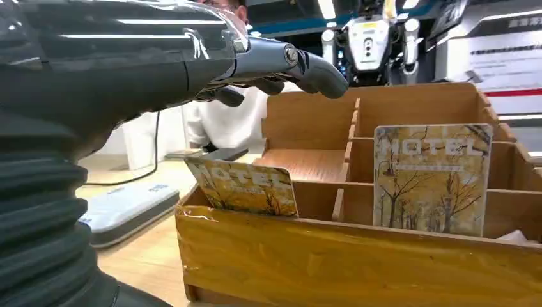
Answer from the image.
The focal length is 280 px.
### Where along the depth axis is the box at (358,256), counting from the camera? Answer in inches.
Roughly 5.1 inches from the viewpoint.

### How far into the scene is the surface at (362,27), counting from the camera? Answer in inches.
Depth: 60.7 inches.

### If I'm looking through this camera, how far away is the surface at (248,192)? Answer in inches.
Roughly 5.4 inches.

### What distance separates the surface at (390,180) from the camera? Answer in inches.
Approximately 5.8 inches.

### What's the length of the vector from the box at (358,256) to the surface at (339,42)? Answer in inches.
It comes to 68.0 inches.

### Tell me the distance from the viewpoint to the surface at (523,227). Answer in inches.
Maybe 5.2 inches.

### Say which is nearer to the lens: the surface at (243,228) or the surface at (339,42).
The closer one is the surface at (243,228).

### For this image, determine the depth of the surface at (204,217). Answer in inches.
Estimated at 6.2 inches.

